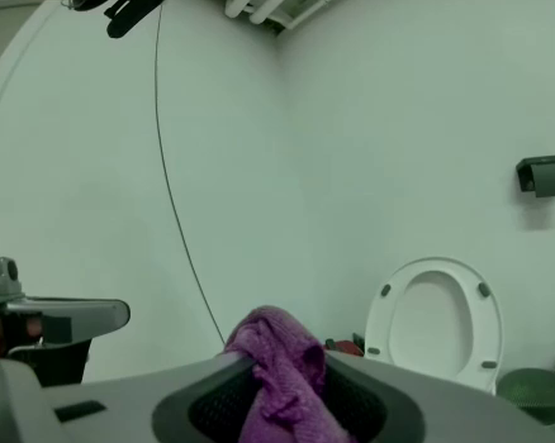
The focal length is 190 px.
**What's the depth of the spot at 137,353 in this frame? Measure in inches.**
17.4 in

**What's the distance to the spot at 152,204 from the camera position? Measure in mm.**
600 mm

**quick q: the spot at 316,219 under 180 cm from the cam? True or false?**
true

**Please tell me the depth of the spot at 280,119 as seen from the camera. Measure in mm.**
1155 mm

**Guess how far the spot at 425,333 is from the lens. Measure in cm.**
37.5 cm

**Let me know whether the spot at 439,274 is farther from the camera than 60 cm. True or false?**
false

